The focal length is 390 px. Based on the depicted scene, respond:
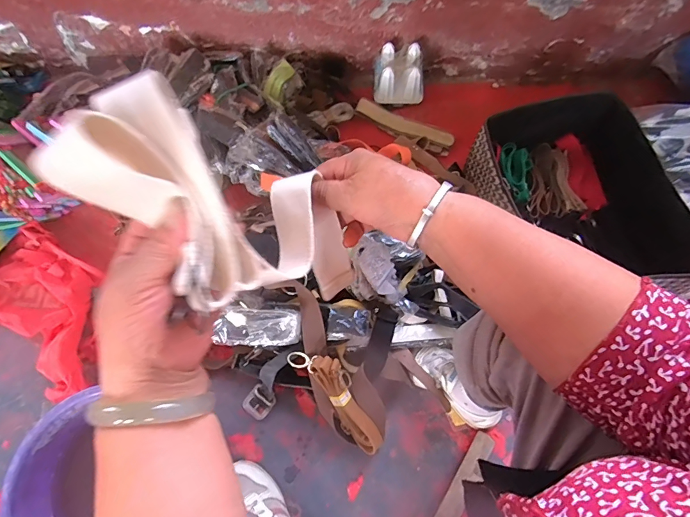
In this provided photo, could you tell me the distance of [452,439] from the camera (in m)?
0.744

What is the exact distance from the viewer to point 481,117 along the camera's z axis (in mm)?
1065

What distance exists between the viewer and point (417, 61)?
3.153 ft

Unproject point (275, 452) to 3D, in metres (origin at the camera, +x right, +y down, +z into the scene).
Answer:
(-0.130, 0.362, 0.737)

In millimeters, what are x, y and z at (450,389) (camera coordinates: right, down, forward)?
(184, 230, 689)

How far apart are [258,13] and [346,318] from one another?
75.9cm

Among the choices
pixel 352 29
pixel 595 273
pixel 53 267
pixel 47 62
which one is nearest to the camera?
pixel 595 273

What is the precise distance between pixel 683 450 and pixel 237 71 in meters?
1.043

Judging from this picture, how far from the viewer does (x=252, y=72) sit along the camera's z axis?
3.183 ft

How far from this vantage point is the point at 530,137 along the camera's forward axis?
3.122ft

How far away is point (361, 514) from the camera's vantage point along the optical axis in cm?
69.6

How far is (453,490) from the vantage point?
69.9 cm

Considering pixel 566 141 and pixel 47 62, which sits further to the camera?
pixel 47 62

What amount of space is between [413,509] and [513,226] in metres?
0.625

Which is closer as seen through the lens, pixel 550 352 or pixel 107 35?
pixel 550 352

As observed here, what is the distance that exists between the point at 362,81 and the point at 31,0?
815 mm

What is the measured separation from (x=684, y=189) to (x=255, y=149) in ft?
2.859

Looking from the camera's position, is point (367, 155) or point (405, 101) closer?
point (367, 155)

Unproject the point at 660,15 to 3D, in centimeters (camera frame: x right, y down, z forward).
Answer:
(72.6, -55.8, 90.7)

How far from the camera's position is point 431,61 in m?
1.038

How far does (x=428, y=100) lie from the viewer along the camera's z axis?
104.2 cm

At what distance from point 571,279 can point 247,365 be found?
1.914ft

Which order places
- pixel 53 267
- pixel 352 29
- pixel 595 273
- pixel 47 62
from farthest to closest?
1. pixel 47 62
2. pixel 352 29
3. pixel 53 267
4. pixel 595 273
